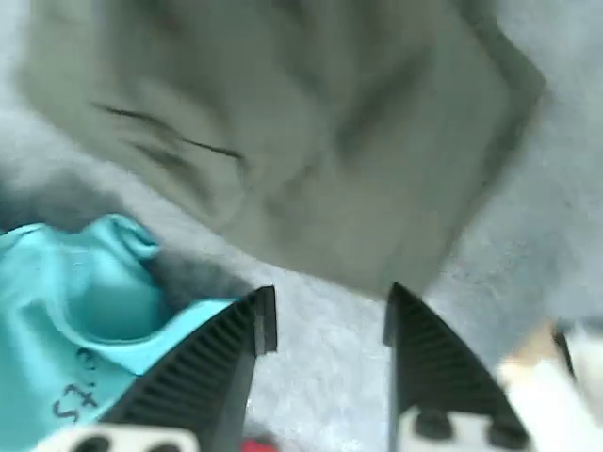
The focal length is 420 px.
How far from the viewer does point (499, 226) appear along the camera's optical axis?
20.7 centimetres

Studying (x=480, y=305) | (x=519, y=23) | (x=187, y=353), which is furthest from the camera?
(x=480, y=305)

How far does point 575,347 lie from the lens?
21.6cm

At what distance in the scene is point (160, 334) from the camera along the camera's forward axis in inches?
7.70

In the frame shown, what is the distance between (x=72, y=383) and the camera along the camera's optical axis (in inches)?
7.29

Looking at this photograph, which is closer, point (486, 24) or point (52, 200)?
point (486, 24)

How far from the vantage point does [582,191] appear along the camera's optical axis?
19.7 centimetres

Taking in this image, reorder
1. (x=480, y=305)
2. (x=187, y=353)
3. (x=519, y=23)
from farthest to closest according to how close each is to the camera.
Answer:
(x=480, y=305), (x=519, y=23), (x=187, y=353)

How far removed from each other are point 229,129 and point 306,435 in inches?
7.27

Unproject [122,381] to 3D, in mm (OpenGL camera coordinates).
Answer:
(-88, -77, -212)

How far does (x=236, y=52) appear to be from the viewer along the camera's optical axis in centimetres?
19.6

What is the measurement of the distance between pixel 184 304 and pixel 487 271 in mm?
164

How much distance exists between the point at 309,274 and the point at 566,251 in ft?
0.414

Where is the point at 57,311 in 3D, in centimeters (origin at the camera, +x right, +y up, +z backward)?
(-10.4, -3.6, -18.3)

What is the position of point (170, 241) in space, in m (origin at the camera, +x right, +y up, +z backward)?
(-0.071, -0.008, -0.232)

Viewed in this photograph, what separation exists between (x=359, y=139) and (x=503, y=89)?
66 mm

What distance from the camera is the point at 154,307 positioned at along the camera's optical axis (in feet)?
0.718

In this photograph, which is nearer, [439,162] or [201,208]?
[439,162]

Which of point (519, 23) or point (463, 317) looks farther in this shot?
point (463, 317)

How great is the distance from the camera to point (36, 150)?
0.225 meters

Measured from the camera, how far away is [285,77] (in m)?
0.196

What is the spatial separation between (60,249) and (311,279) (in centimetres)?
12.0

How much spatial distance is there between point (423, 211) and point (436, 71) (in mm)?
65
